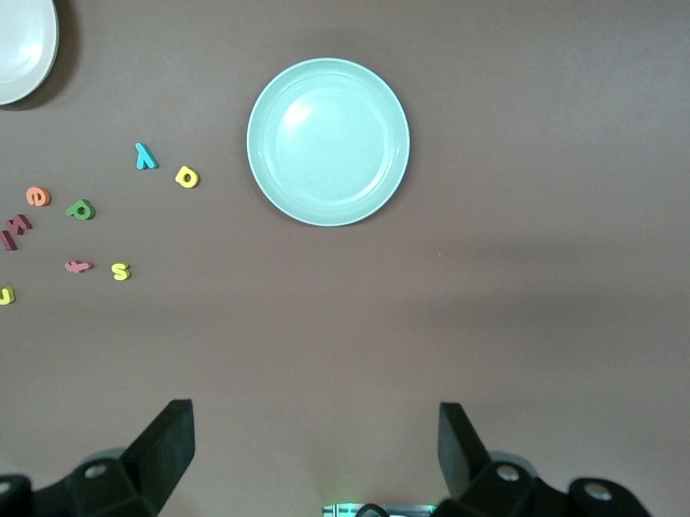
### what depth is pixel (148,437) at
Say it as you would aloud.
One hundred twenty-two millimetres.

### what depth is pixel (430,218) at
Say it as you would aloud.
Five hundred fifty-five millimetres.

### what depth is pixel (169,51) at
Say it as you would aloud.
Five hundred nine millimetres.

### what depth is pixel (470,122) at
Say it as you would aloud.
Five hundred twenty-three millimetres.

